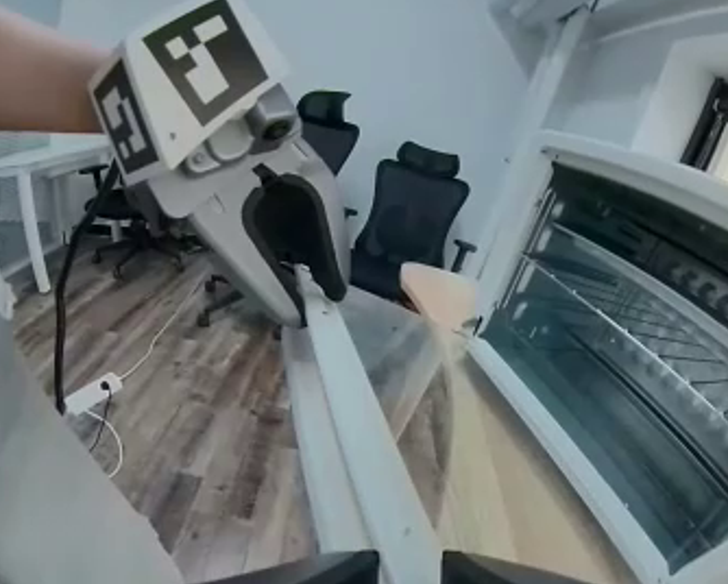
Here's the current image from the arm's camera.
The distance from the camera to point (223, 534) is 71.3 centimetres.
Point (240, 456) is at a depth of 96.6 centimetres.
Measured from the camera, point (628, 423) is 32.0 centimetres away.
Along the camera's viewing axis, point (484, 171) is 202.6 centimetres out.
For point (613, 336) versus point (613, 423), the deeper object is point (613, 336).
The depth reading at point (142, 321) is 153.1 centimetres.
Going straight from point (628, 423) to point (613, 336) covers 15.1 centimetres.
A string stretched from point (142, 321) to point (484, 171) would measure 209.2 centimetres.
